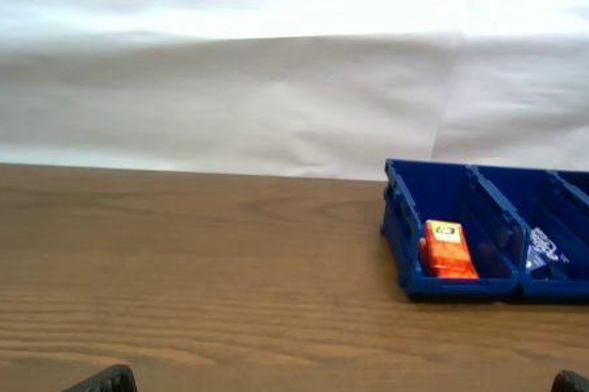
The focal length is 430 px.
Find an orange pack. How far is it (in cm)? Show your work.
Location: (443, 250)
Opposite edges: (420, 249), (467, 249)
Apparent size = 467 - 420 = 47 px
Actual size ≈ 4.4 cm
Depth = focal length * actual size / apparent size = 430 * 4.4 / 47 = 40.3 cm
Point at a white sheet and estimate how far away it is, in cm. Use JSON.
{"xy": [304, 87], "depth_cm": 55.5}
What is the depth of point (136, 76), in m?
0.538
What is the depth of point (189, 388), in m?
0.295
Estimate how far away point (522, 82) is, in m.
0.570
